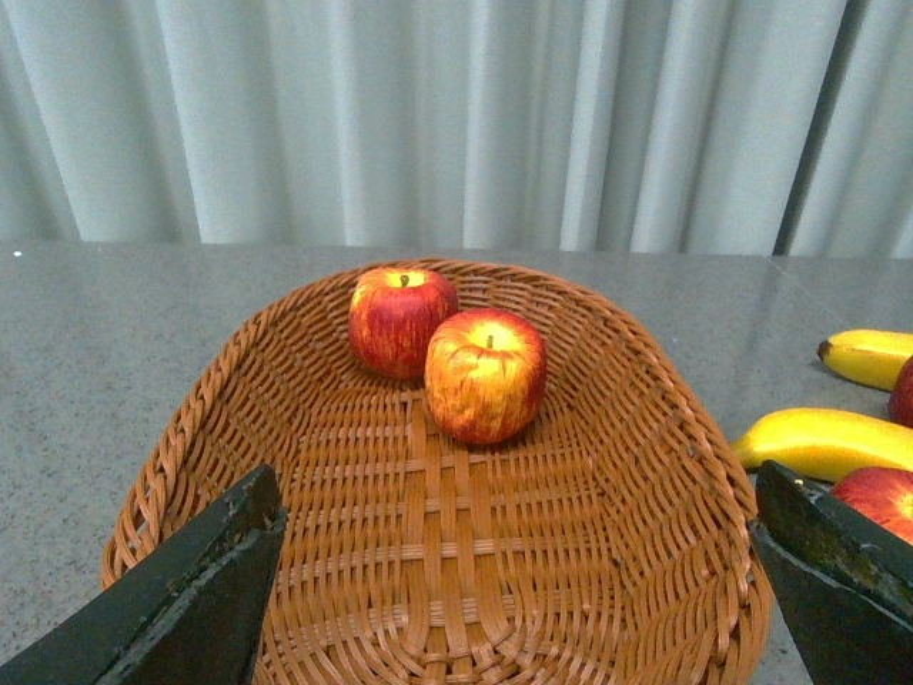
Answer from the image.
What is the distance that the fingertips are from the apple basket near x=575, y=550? 17.9 centimetres
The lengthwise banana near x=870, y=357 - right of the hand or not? yes
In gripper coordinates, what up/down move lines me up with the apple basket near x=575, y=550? 14.0 centimetres down
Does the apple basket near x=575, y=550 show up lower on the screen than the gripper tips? yes
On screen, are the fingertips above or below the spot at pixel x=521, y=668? above
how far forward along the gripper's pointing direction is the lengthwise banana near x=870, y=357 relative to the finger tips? 26.2 centimetres
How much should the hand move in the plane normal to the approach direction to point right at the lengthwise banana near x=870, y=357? 28.2 centimetres right / 13.2 centimetres down
